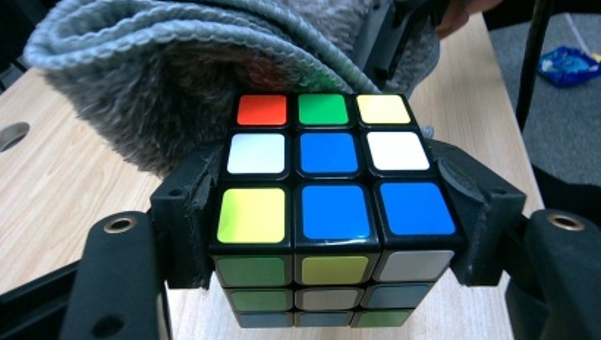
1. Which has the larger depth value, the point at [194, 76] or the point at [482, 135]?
point at [482, 135]
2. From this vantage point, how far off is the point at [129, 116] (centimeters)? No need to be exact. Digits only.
9
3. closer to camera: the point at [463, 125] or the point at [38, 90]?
point at [463, 125]
